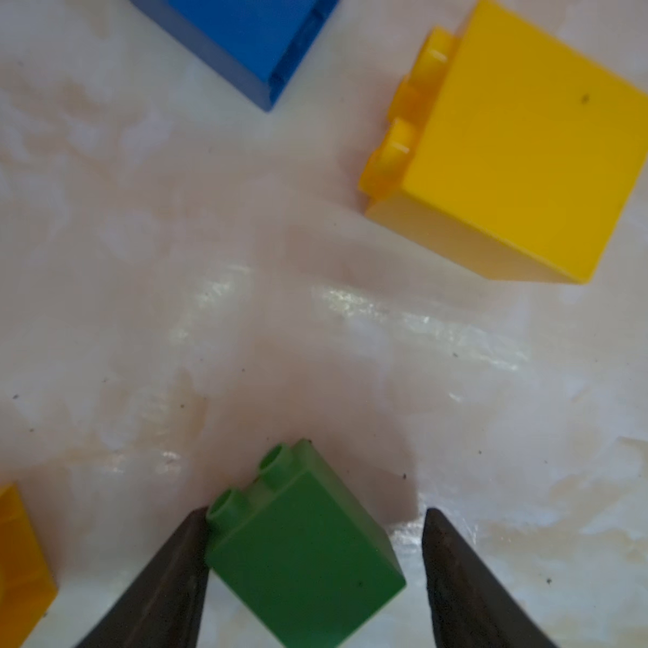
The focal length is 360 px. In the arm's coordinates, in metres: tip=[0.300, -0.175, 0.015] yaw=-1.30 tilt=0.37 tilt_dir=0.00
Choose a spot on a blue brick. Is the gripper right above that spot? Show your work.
Blue brick: at (250, 36)
Where the gripper would land: (317, 521)
Gap right in the image ≈ -0.014 m
Gap up in the image ≈ 0.103 m
Image right, in the arm's axes = (cos(yaw), sin(yaw)) = (cos(-1.30), sin(-1.30)) = (0.267, -0.964)
Image up, in the arm's axes = (-sin(yaw), cos(yaw)) = (0.964, 0.267)
Move = gap right · image right + gap up · image up = -0.014 · (0.267, -0.964) + 0.103 · (0.964, 0.267) = (0.096, 0.041) m
Goal = tip + move = (0.300, -0.175) + (0.096, 0.041) = (0.396, -0.134) m
Distance to move = √(0.096² + 0.041²) = 0.104 m
Lined up (within 0.02 m)? 0.104 ≥ 0.02, so no
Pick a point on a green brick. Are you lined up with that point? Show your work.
Green brick: at (300, 552)
Where the gripper would land: (317, 521)
Gap right in the image ≈ -0.005 m
Gap up in the image ≈ 0.000 m
Image right, in the arm's axes = (cos(yaw), sin(yaw)) = (cos(-1.30), sin(-1.30)) = (0.267, -0.964)
Image up, in the arm's axes = (-sin(yaw), cos(yaw)) = (0.964, 0.267)
Move = gap right · image right + gap up · image up = -0.005 · (0.267, -0.964) + 0.000 · (0.964, 0.267) = (-0.001, 0.005) m
Goal = tip + move = (0.300, -0.175) + (-0.001, 0.005) = (0.299, -0.170) m
Distance to move = √((-0.001)² + 0.005²) = 0.005 m
Lined up (within 0.02 m)? 0.005 < 0.02, so yes
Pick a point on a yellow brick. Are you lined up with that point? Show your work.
Yellow brick: at (505, 165)
Where the gripper would land: (317, 521)
Gap right in the image ≈ 0.030 m
Gap up in the image ≈ 0.078 m
Image right, in the arm's axes = (cos(yaw), sin(yaw)) = (cos(-1.30), sin(-1.30)) = (0.267, -0.964)
Image up, in the arm's axes = (-sin(yaw), cos(yaw)) = (0.964, 0.267)
Move = gap right · image right + gap up · image up = 0.030 · (0.267, -0.964) + 0.078 · (0.964, 0.267) = (0.083, -0.008) m
Goal = tip + move = (0.300, -0.175) + (0.083, -0.008) = (0.383, -0.183) m
Distance to move = √(0.083² + (-0.008)²) = 0.083 m
Lined up (within 0.02 m)? 0.083 ≥ 0.02, so no
